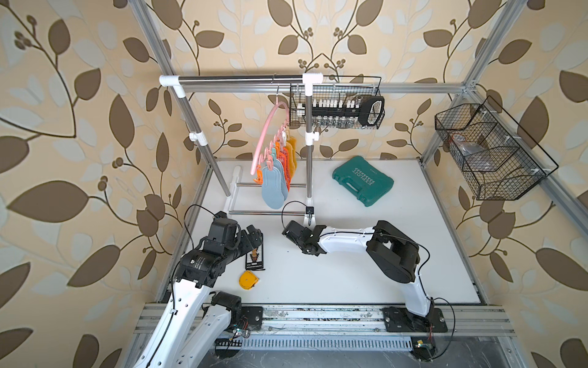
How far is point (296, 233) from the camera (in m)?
0.726
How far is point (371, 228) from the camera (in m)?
0.558
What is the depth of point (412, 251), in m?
0.533
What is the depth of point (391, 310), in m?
0.764
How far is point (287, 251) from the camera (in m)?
0.913
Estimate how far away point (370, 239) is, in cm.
53.5
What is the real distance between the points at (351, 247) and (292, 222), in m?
0.230
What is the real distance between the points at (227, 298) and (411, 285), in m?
0.516
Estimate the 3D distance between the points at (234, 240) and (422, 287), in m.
0.499
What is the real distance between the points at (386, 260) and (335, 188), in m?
0.624
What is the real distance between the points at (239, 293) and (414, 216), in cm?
79.8
